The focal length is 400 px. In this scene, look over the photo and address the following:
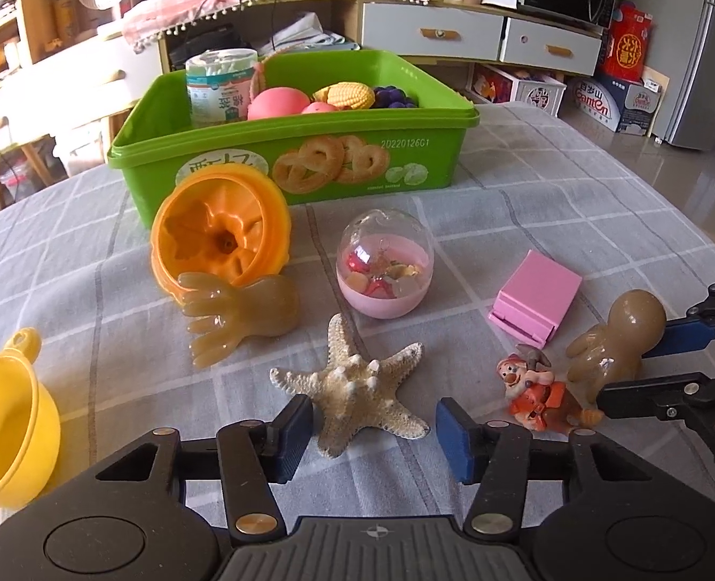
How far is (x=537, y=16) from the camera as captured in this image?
1036 mm

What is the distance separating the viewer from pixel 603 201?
307 mm

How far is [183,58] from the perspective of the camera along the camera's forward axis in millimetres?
841

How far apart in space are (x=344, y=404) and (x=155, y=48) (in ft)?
3.581

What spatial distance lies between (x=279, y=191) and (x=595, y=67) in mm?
1628

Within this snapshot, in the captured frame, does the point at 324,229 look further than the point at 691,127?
No

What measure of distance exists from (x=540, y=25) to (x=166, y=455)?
4.929ft

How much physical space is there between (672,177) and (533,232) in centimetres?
146.3

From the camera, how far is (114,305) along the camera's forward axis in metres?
0.207

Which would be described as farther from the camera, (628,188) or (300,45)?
(300,45)

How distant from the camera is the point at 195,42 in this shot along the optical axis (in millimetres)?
841

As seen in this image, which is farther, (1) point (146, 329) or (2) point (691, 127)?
(2) point (691, 127)

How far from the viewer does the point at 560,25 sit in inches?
41.37

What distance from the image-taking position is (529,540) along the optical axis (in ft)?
0.166

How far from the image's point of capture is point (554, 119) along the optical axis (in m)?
0.445

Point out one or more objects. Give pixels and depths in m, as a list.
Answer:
- green biscuit bin [292,130]: 0.224 m
- pale starfish [351,383]: 0.155 m
- orange mould [217,238]: 0.221 m
- pink block [535,295]: 0.202 m

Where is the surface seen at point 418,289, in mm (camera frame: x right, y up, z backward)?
(29, 1, -188)

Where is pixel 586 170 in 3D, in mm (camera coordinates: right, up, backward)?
(233, 127, -349)
